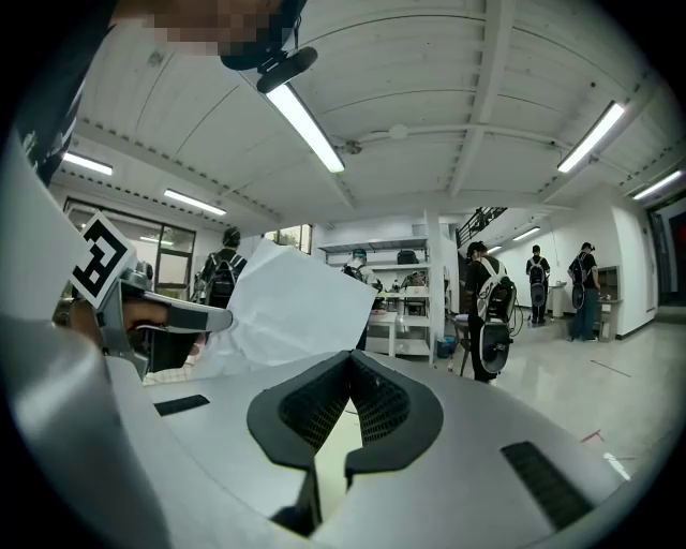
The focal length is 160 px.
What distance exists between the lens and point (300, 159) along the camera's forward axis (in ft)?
6.31

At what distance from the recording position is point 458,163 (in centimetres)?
179.6

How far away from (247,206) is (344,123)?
2.46 meters

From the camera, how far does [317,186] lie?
2.60 metres

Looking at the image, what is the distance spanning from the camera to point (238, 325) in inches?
7.01

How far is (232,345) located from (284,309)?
0.08m

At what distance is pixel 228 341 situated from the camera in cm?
16.7

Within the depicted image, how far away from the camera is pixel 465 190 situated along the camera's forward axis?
8.058 ft

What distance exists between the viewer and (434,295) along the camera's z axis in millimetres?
2388

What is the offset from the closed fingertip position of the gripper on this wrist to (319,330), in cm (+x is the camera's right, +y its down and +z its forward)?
(-3.4, 2.1, 9.1)

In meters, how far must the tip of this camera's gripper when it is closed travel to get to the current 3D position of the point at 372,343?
2.77

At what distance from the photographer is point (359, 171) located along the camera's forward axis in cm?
224.4

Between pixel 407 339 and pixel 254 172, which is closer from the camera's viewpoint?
pixel 254 172

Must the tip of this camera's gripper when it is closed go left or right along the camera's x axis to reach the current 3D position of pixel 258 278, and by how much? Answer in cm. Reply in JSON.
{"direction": "left", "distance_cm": 11.8}

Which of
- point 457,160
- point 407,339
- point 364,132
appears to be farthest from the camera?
point 407,339

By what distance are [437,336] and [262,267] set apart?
9.223 feet

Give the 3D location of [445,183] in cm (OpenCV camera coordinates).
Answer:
(160.9, -154.1, 236.3)

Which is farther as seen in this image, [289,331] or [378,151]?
[378,151]

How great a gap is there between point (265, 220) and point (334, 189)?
6.998ft

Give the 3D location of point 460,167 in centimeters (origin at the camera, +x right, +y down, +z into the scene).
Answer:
(151.5, -147.6, 177.8)

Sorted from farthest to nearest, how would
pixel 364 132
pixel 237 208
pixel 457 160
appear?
pixel 237 208
pixel 457 160
pixel 364 132

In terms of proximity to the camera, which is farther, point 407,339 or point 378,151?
point 407,339

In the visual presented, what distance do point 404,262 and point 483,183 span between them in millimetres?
2070

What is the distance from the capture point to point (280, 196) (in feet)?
9.33

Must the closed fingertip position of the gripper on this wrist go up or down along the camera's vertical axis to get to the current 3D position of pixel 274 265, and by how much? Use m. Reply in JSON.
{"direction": "up", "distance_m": 0.063}

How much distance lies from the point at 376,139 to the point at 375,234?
5.87 metres

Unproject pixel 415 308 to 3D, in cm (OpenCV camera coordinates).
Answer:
(163.3, 91.8, 397.9)
